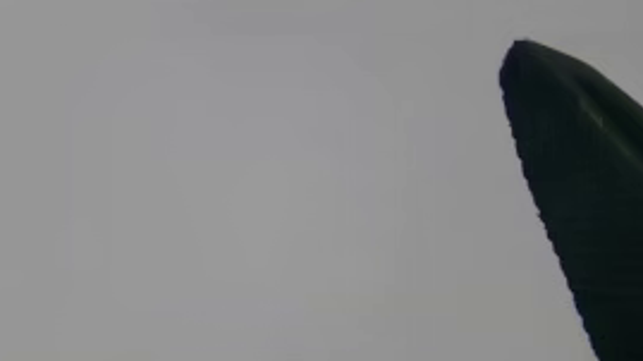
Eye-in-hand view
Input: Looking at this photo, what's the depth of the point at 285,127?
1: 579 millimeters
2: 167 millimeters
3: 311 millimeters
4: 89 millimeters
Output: 3: 311 millimeters
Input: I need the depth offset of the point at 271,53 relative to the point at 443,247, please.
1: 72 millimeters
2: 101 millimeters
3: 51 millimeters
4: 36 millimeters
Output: 3: 51 millimeters
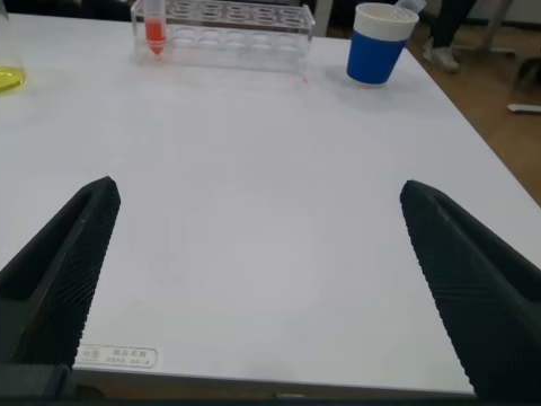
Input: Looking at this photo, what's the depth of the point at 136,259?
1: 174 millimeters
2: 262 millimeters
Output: 2: 262 millimeters
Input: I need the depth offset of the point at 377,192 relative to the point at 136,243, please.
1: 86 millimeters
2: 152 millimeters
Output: 1: 86 millimeters
